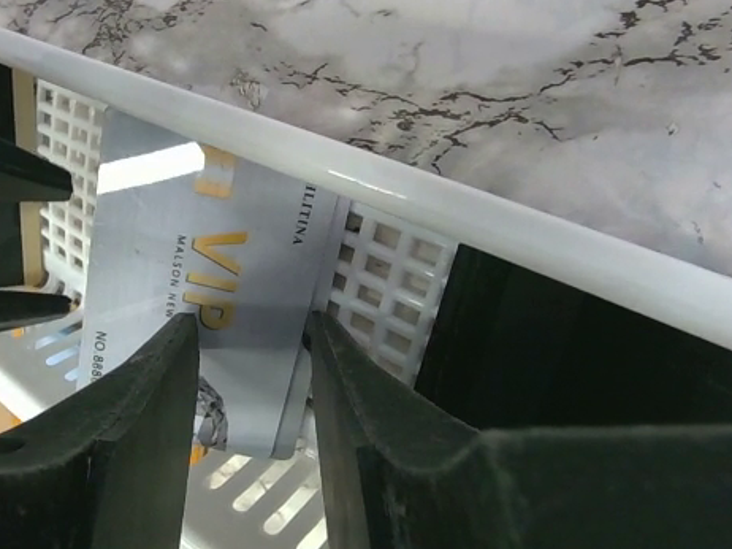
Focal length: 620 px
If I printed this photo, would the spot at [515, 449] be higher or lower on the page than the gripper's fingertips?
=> lower
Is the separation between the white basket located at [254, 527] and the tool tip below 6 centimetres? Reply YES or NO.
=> YES
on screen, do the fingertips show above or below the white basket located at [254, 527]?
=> above
